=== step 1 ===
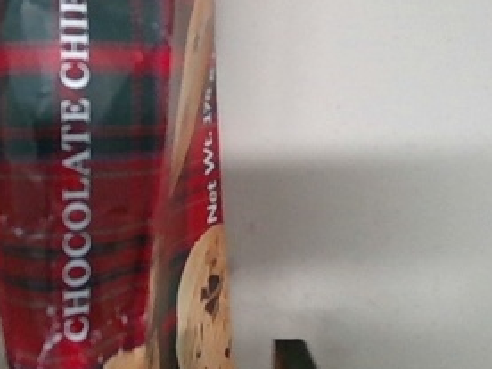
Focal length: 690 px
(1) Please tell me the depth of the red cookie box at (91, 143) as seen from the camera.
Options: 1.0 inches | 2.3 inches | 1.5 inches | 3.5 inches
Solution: 3.5 inches
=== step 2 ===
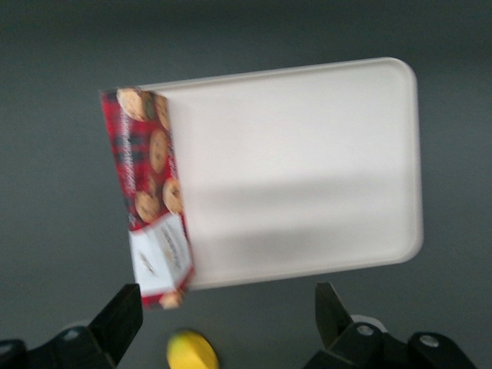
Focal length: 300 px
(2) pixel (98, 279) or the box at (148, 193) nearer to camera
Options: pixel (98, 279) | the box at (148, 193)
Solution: the box at (148, 193)
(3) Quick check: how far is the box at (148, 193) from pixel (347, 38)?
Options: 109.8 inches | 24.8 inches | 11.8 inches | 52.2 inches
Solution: 11.8 inches
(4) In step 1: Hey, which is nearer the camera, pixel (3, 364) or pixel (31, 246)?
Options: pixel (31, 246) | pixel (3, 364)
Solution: pixel (31, 246)
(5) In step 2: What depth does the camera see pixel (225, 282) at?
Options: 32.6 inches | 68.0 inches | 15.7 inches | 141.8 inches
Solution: 15.7 inches
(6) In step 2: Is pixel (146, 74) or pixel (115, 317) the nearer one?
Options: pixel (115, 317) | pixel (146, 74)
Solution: pixel (115, 317)
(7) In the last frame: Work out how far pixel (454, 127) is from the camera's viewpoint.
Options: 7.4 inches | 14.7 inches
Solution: 14.7 inches
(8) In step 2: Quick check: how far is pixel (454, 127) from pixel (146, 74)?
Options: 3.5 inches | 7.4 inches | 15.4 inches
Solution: 15.4 inches
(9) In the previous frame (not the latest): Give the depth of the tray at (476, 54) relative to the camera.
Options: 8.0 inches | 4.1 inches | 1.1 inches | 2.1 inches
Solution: 8.0 inches
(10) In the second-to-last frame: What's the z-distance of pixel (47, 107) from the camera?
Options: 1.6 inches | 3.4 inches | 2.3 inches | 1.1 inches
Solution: 3.4 inches
